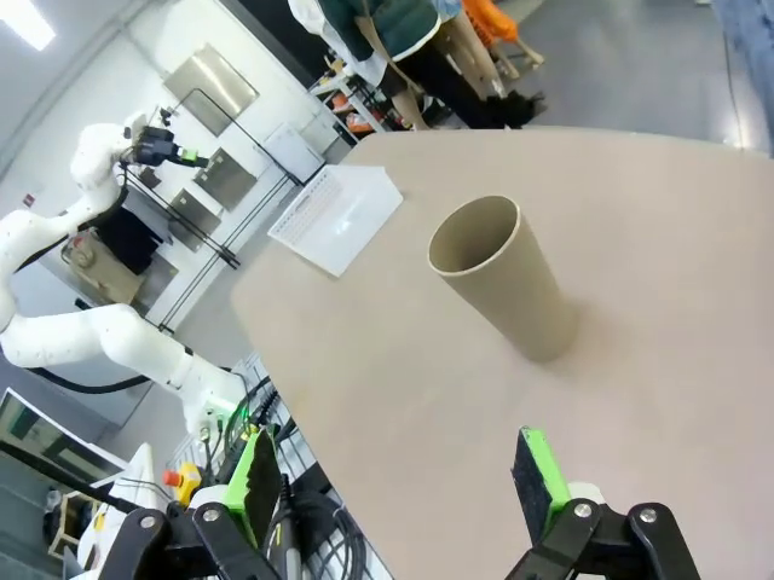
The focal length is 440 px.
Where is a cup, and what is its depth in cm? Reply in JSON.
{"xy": [502, 278], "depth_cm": 32.3}
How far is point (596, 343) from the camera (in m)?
0.388
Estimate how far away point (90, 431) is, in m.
3.644
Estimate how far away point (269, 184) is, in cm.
400.8
